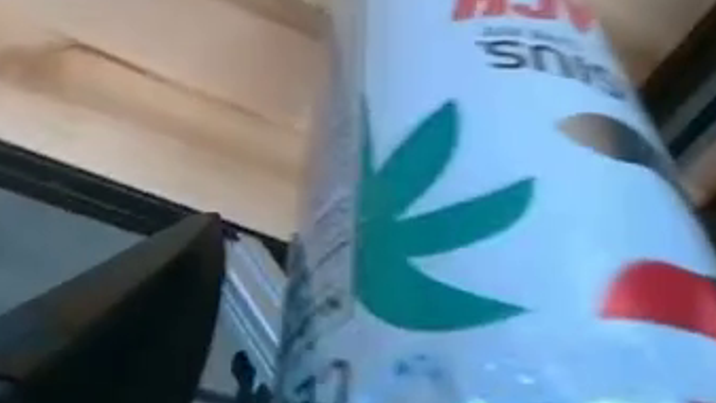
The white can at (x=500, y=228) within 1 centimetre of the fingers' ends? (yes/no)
No
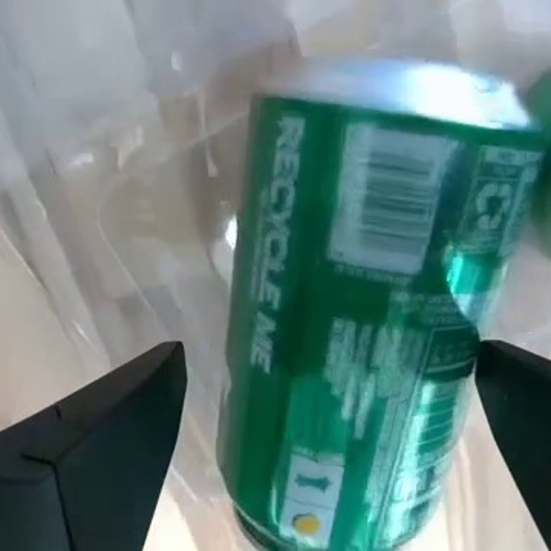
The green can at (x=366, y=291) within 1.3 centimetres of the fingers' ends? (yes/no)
No
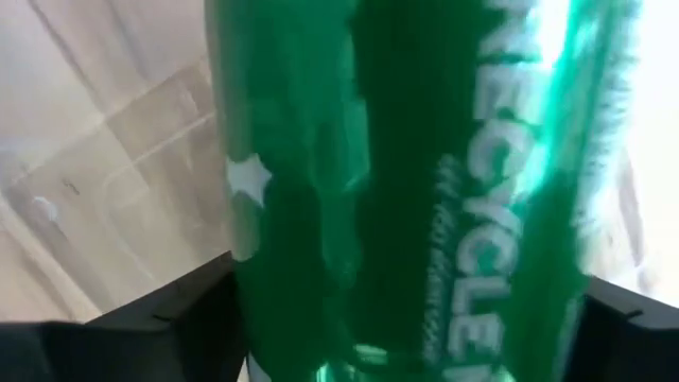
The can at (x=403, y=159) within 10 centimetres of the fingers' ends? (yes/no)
Yes
